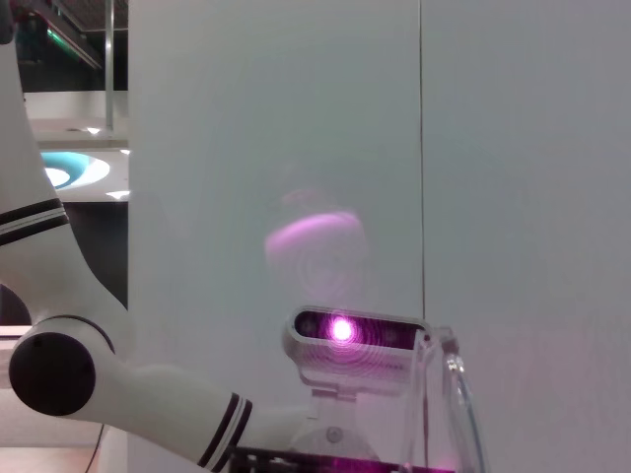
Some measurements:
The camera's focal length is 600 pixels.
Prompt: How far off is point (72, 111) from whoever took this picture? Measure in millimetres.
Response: 3646

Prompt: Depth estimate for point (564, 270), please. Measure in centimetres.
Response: 78

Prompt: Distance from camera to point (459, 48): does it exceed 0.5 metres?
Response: yes

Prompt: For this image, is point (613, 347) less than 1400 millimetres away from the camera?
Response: yes

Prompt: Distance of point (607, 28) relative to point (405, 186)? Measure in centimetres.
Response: 33

